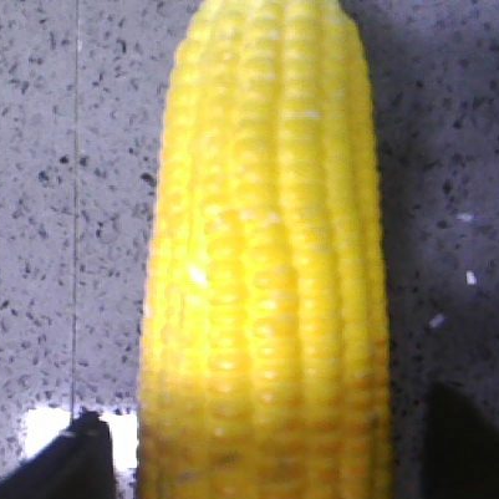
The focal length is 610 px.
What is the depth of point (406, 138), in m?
0.146
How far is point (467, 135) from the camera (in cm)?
14.4
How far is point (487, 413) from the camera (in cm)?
14.2
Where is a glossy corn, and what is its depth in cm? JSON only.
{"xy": [263, 498], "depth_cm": 10.1}
